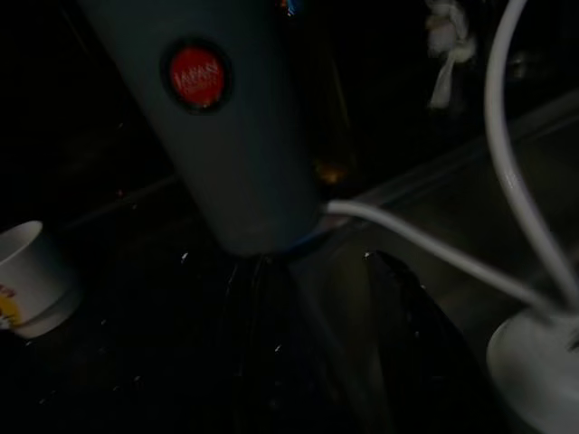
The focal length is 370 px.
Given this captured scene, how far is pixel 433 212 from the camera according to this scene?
1.240ft

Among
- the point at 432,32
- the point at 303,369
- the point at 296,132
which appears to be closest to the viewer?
the point at 303,369

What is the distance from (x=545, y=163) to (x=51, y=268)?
50.3 centimetres

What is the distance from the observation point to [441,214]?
1.248ft

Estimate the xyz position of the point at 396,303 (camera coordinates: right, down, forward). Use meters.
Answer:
(0.023, 0.020, 0.082)

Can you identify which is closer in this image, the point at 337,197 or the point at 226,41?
the point at 226,41

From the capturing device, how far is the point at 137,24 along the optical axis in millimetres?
219

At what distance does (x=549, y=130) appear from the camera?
384mm

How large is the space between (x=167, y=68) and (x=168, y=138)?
0.191ft

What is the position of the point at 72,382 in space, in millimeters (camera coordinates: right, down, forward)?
(-170, 130, 280)

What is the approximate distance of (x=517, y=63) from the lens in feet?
1.414

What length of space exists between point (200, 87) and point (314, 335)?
18.1cm

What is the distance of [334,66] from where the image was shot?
333 millimetres

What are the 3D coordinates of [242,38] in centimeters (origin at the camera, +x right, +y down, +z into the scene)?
(-3.2, -11.0, 23.0)

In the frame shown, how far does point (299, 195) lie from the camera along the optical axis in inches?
12.09

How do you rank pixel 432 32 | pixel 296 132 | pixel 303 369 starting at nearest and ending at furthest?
1. pixel 303 369
2. pixel 296 132
3. pixel 432 32

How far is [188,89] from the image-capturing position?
23.8cm

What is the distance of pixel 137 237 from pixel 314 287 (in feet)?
0.719

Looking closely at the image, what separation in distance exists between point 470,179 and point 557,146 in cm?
10.6

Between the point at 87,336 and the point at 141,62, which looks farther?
the point at 87,336

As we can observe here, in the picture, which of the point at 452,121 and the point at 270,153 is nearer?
the point at 270,153

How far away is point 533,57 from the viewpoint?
0.430 meters

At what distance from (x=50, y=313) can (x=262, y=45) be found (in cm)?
29.4
